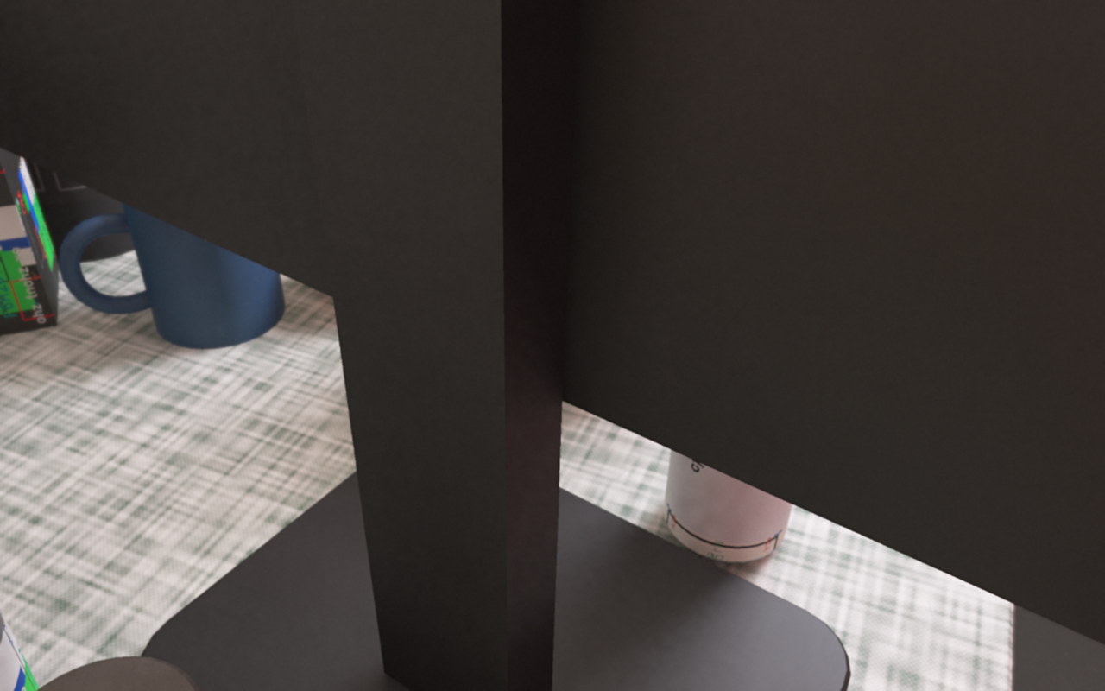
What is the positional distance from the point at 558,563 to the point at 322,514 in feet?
0.335

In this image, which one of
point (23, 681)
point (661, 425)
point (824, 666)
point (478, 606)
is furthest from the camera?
point (824, 666)

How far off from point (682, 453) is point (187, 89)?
0.180 metres

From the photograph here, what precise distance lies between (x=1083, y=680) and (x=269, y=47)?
5.015ft

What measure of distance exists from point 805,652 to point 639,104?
0.767 feet

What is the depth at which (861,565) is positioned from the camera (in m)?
0.391

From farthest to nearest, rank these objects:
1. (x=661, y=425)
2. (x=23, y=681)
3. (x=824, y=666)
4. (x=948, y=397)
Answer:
(x=824, y=666) > (x=23, y=681) > (x=661, y=425) > (x=948, y=397)

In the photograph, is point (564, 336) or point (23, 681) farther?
point (23, 681)

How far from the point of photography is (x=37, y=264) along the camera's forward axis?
19.59 inches

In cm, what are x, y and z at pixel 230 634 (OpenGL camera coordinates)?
(-11.8, -10.6, -34.4)

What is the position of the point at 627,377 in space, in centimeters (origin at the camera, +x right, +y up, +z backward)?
(1.8, -0.8, -23.1)

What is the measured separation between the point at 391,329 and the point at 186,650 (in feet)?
0.593

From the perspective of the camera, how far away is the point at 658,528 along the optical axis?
0.405 m

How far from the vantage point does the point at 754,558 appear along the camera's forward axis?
15.16 inches

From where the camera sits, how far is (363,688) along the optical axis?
0.327 meters

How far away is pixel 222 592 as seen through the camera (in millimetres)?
359

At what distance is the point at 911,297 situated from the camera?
17.7 centimetres

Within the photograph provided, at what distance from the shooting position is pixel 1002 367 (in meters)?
0.174

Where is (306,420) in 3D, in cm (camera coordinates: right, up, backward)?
(-12.0, -3.6, -45.8)

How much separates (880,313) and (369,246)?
115mm

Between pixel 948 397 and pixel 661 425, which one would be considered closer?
pixel 948 397

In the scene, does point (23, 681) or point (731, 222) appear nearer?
point (731, 222)

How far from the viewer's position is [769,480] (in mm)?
220
